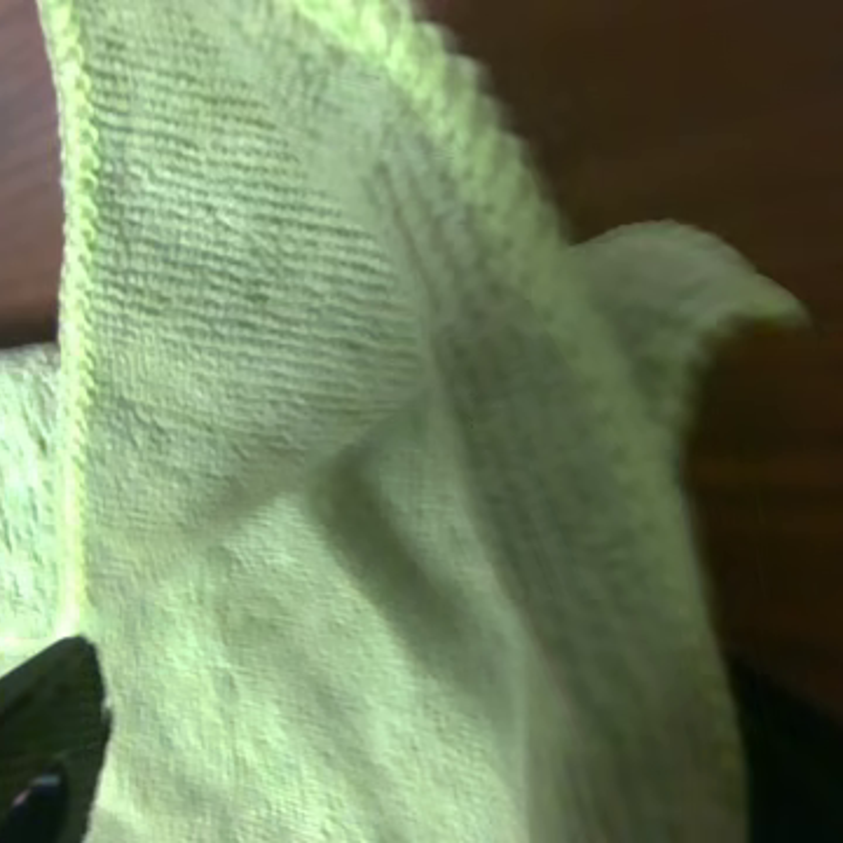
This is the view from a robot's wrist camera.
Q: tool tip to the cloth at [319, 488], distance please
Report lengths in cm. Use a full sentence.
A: Distance from the claw tips to the cloth at [319, 488] is estimated at 3.3 cm.
